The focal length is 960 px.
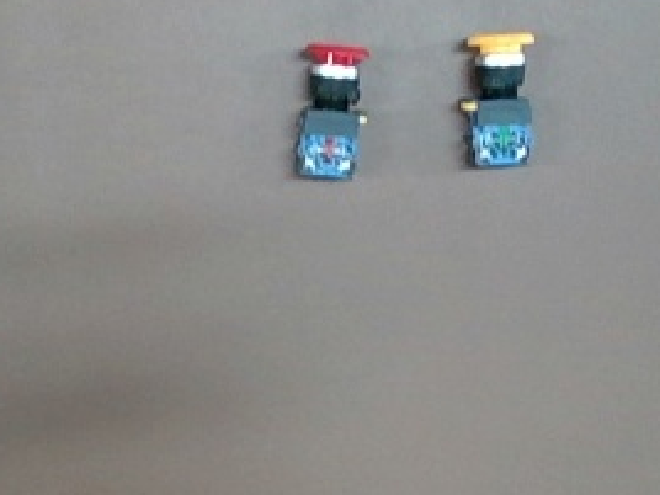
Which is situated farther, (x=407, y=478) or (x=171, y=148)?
(x=407, y=478)

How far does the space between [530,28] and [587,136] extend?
0.248 ft

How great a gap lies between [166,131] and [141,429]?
19.5 cm

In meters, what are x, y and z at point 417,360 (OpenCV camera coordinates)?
(0.056, 0.075, 0.626)

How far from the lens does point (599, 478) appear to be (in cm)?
65.0

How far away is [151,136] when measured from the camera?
0.59 m

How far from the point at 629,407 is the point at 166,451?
30.9 centimetres

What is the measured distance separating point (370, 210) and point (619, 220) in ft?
0.52

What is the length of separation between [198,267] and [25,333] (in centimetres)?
12.0

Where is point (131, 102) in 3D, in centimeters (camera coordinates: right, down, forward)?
(-12.2, -8.9, 58.6)

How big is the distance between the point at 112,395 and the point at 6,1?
253 millimetres

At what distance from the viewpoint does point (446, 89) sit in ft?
1.98

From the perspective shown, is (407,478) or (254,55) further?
(407,478)

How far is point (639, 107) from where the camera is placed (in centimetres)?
61.4

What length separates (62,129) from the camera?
0.58m

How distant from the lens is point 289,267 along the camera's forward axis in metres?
0.61

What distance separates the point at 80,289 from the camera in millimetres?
600

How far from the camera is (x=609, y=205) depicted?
62.2 centimetres

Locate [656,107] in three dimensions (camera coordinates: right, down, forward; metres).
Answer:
(0.200, -0.085, 0.615)

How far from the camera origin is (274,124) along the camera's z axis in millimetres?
596
